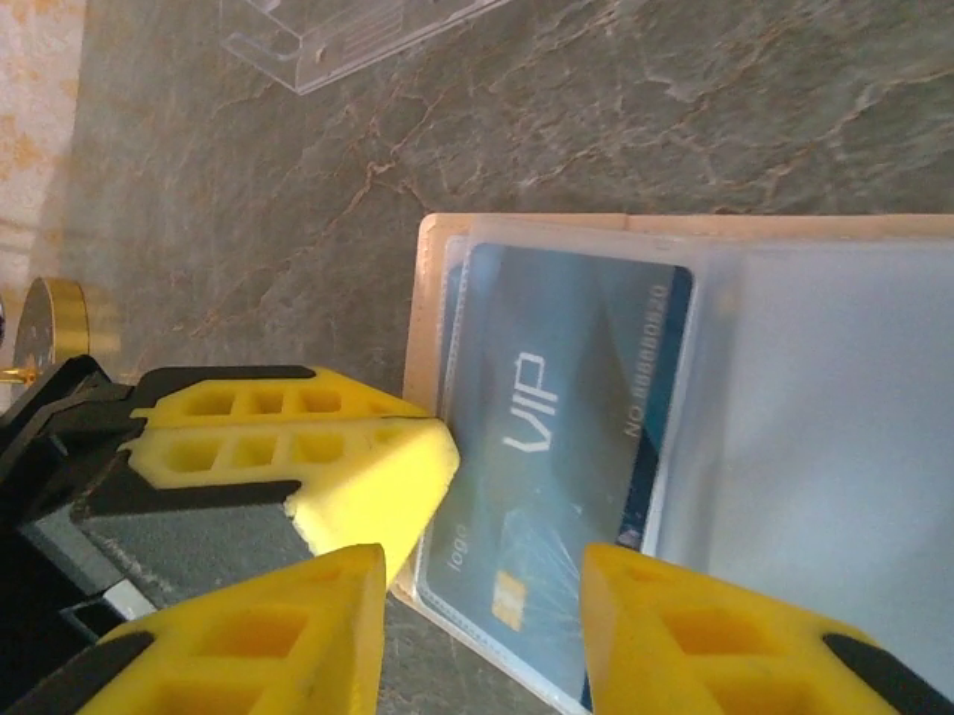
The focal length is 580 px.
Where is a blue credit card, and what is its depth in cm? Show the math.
Location: (561, 350)
Endpoints: (499, 655), (576, 254)
Span in the image = √((576 − 499)² + (655 − 254)²) = 408 px
Physical span ≈ 8.9 cm
Depth = focal length × physical span / span in the image = 580 × 8.9 / 408 = 12.7 cm
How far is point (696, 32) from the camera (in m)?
0.114
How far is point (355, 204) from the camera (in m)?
0.191
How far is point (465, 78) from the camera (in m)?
0.158
